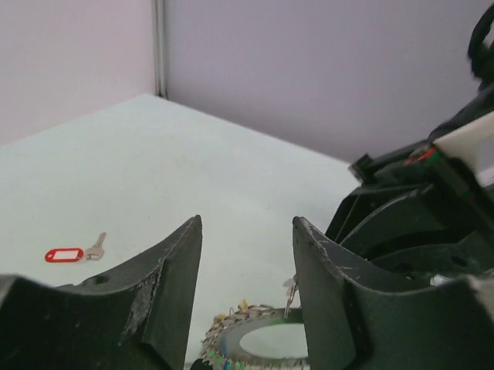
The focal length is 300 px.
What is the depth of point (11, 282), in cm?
3.7
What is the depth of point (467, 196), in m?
0.13
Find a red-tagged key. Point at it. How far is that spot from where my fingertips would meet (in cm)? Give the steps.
Where the fingertips would meet: at (245, 223), depth ≈ 14.9 cm
Red-tagged key: at (60, 254), depth ≈ 41.8 cm
Forward = object depth − fingertip depth = 41.8 − 14.9 = 26.9 cm
Right of the fingertips ≈ -26.3 cm
Down from the fingertips ≈ 7.7 cm
Distance = √(forward² + right² + down²) = √(26.9² + (-26.3)² + 7.7²) = 38.4 cm
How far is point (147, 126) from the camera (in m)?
0.74
